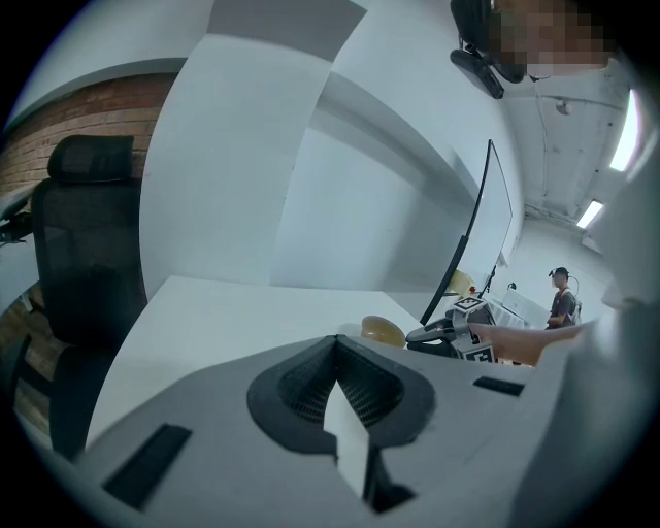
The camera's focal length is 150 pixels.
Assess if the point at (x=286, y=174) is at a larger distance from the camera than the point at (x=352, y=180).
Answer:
Nope
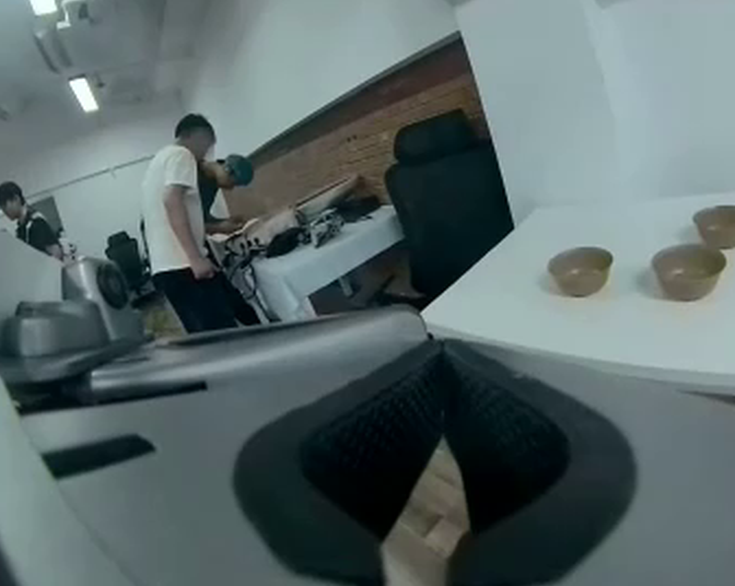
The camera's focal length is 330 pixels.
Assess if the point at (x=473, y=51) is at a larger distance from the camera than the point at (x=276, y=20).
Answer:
Nope
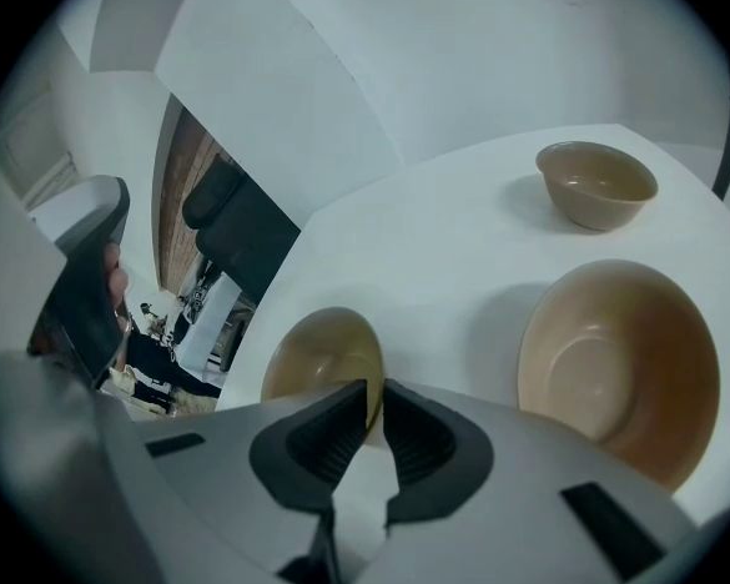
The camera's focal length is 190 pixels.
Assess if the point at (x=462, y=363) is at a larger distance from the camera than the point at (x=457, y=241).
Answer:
Nope
